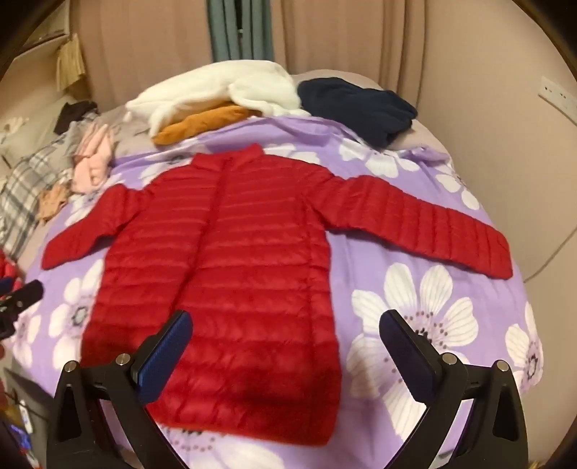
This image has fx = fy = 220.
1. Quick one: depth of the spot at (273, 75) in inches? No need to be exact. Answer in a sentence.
Looking through the camera, the spot at (273, 75) is about 23 in away.
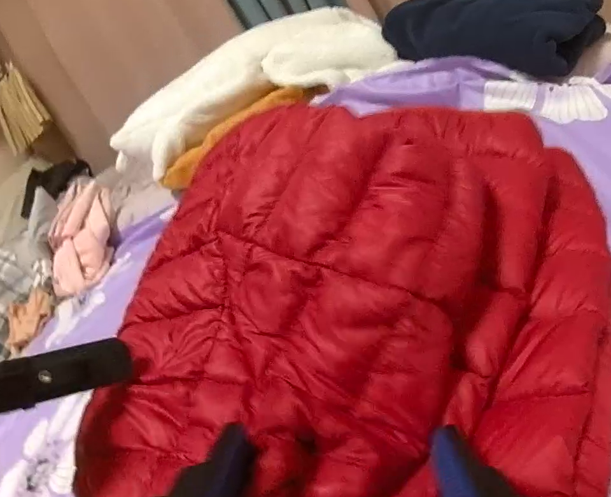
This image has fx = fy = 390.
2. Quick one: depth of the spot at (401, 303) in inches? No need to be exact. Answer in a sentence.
Looking through the camera, the spot at (401, 303) is about 5 in away.
